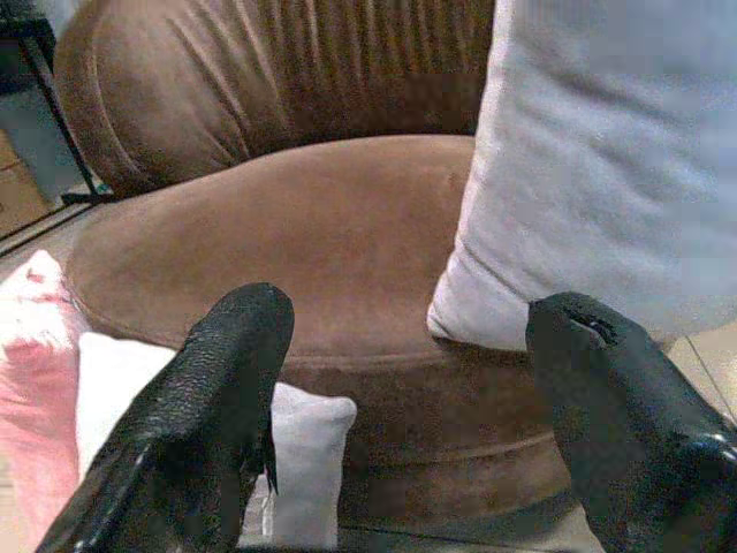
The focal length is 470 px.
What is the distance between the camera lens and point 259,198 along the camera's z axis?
1.709 feet

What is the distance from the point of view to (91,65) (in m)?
0.635

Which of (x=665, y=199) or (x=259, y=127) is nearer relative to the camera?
(x=665, y=199)

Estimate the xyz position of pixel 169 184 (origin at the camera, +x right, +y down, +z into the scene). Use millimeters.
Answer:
(-310, -140, 713)

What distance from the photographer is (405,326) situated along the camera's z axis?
37.4 cm

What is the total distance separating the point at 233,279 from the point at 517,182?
271 millimetres

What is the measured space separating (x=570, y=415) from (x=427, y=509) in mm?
498

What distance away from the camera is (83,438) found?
37.7cm

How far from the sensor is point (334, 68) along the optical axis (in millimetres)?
759

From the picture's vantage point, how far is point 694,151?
0.219 meters

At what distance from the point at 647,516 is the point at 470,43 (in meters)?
0.737

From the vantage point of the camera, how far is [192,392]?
0.063 meters

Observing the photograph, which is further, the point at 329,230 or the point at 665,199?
the point at 329,230

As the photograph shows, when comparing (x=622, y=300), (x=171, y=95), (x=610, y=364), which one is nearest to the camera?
(x=610, y=364)

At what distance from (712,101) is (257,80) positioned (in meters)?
0.697

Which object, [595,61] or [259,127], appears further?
[259,127]

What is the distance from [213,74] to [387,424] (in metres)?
0.609

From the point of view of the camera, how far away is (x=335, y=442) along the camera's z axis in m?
0.311

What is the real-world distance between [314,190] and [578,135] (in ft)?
1.082

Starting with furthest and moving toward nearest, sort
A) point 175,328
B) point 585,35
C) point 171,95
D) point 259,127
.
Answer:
1. point 259,127
2. point 171,95
3. point 175,328
4. point 585,35

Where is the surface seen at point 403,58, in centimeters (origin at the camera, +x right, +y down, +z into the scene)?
(4.7, -34.1, 73.2)

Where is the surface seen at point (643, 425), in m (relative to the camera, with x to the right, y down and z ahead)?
(0.037, 0.020, 0.064)

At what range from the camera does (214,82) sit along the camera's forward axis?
2.411ft
